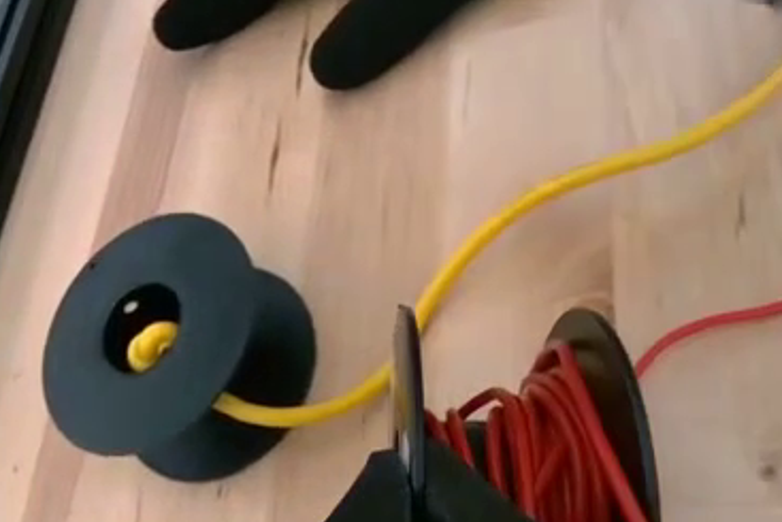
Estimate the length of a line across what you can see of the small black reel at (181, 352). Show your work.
Actual span ≈ 5.8 cm
Endpoints: (132, 452), (238, 240)
Span in the image = √((238 - 132)² + (452 - 240)²) = 237 px
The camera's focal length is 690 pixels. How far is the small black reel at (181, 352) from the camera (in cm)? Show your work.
Depth = focal length × actual span / span in the image = 690 × 5.8 / 237 = 16.9 cm
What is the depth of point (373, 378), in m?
0.176
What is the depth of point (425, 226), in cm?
19.4
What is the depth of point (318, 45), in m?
0.221
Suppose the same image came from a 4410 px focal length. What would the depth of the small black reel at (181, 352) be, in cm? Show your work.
Depth = focal length × actual span / span in the image = 4410 × 5.8 / 237 = 107.9 cm
